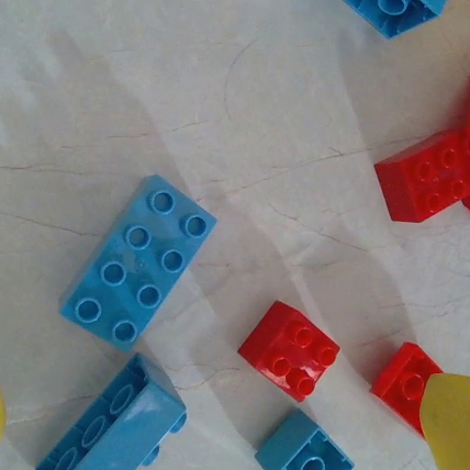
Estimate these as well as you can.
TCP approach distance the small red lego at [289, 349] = 79 millimeters
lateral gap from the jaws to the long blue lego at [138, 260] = 27 millimeters left
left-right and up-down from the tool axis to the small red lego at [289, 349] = 34 millimeters right, then 55 millimeters down
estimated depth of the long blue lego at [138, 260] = 165 millimeters
